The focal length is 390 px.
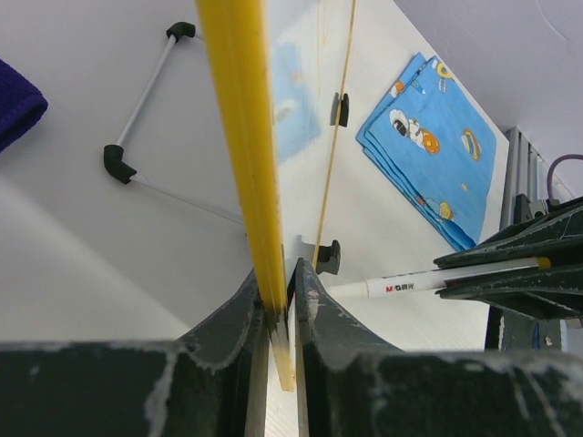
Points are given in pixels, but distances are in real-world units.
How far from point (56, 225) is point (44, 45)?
0.12m

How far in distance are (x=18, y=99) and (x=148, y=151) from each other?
7.5 centimetres

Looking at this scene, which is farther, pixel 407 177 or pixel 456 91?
pixel 456 91

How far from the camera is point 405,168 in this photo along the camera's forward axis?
1.394 feet

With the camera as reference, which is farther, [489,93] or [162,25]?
[489,93]

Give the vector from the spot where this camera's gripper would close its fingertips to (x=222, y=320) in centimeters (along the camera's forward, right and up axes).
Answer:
(-5.9, -1.2, -0.4)

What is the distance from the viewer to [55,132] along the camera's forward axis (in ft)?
0.74

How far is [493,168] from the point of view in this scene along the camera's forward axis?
555mm

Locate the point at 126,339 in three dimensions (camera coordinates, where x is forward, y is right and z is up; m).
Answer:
(0.204, -0.087, -0.063)

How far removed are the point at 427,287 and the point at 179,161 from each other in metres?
0.18

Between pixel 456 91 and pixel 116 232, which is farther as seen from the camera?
pixel 456 91

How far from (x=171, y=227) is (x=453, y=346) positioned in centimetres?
27.6

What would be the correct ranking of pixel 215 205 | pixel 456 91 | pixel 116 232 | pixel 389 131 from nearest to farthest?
pixel 116 232 → pixel 215 205 → pixel 389 131 → pixel 456 91

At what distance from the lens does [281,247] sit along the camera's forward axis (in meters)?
0.09

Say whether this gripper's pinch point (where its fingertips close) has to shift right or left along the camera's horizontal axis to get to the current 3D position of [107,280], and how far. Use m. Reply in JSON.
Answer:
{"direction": "left", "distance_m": 0.095}

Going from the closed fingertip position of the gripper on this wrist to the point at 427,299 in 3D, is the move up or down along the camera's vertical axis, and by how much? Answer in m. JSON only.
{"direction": "down", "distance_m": 0.057}

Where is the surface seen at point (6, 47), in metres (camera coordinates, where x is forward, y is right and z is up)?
(0.228, -0.169, 0.101)

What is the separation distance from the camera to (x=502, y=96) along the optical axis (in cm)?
72.3

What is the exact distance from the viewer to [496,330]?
0.42m

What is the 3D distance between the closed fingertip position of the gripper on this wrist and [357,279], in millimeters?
187

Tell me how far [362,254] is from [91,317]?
0.709 ft

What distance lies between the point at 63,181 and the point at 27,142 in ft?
0.09

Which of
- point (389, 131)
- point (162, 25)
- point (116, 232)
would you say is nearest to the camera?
point (116, 232)

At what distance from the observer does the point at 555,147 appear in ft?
2.43

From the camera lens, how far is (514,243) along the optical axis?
0.657 ft

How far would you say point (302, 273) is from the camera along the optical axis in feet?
0.42

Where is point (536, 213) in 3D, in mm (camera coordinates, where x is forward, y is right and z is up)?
(254, 158, 3)
